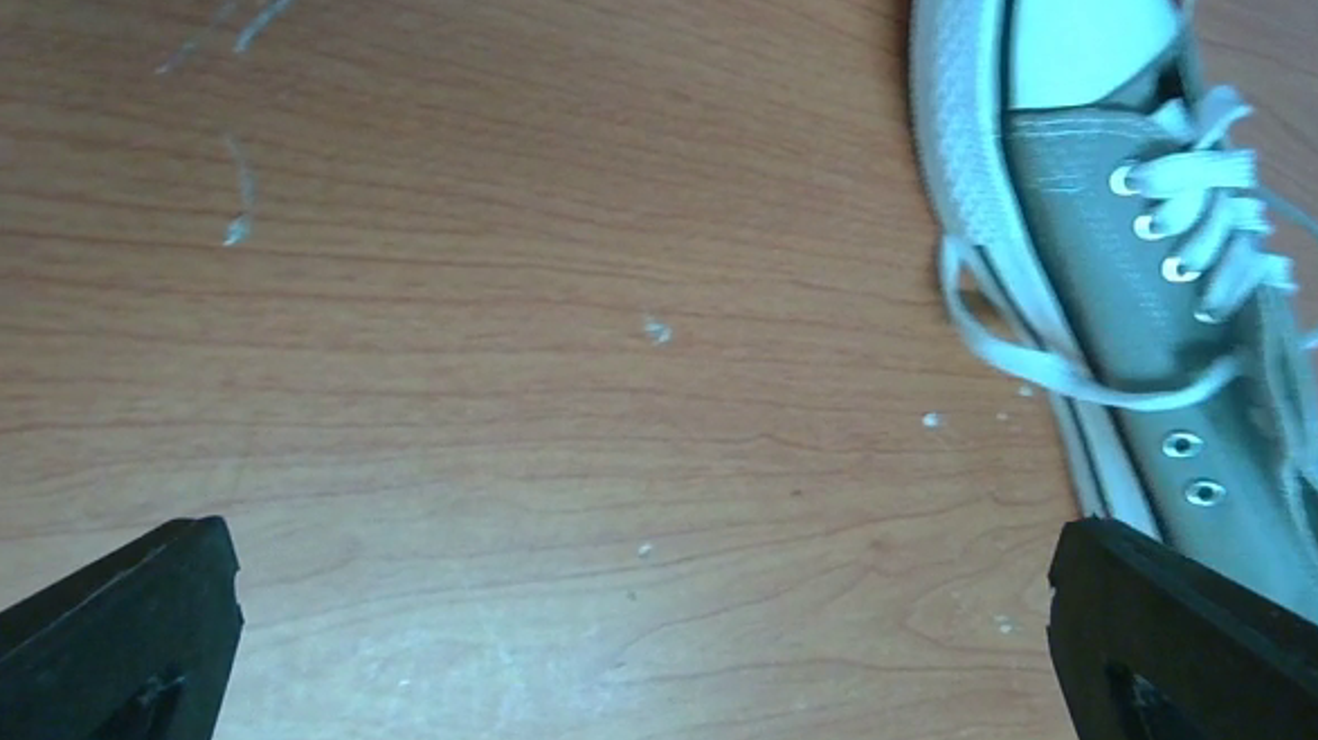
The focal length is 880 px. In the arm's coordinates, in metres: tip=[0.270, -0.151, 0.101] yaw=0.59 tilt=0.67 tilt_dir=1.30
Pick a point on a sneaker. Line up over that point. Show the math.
Sneaker: at (1098, 201)
Where the gripper would land: (407, 424)
Offset right in the picture ≈ 0.159 m
Offset up in the picture ≈ 0.045 m
Picture right, in the arm's axes = (cos(yaw), sin(yaw)) = (cos(0.59), sin(0.59)) = (0.831, 0.556)
Picture up, in the arm's axes = (-sin(yaw), cos(yaw)) = (-0.556, 0.831)
Move = offset right · picture right + offset up · picture up = 0.159 · (0.831, 0.556) + 0.045 · (-0.556, 0.831) = (0.107, 0.126) m
Goal = tip + move = (0.270, -0.151) + (0.107, 0.126) = (0.377, -0.025) m
Length of the move = √(0.107² + 0.126²) = 0.165 m
Already lined up (within 0.02 m)? 0.165 ≥ 0.02, so no
